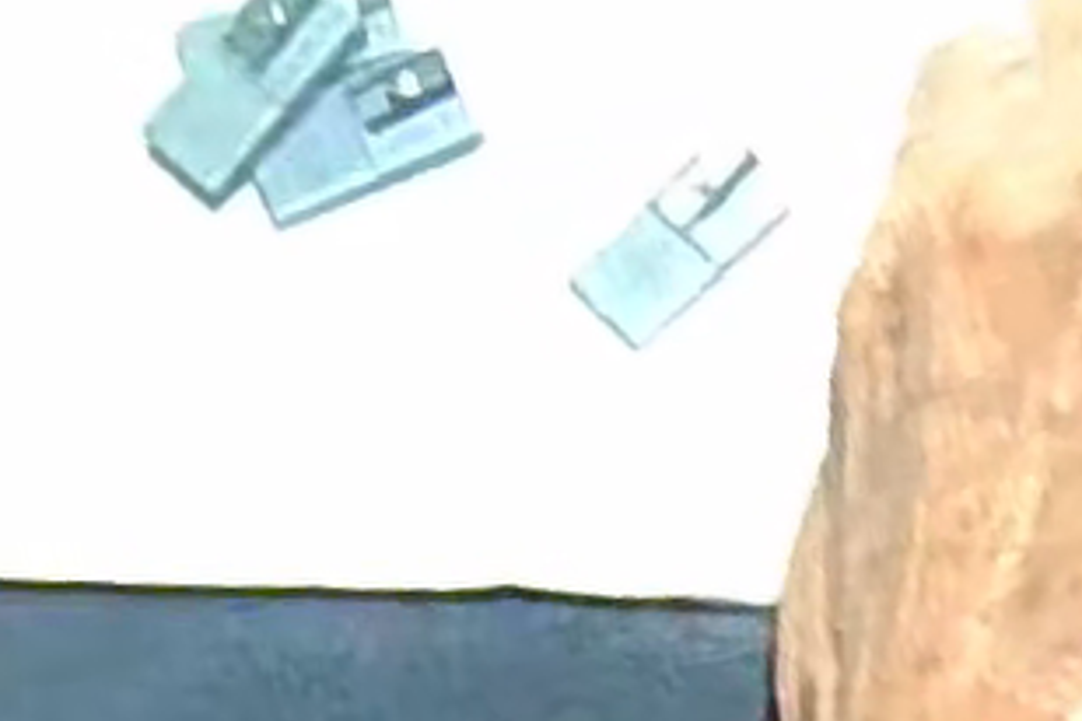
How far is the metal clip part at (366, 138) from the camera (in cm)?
27.1
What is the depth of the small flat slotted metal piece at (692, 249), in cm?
26.8
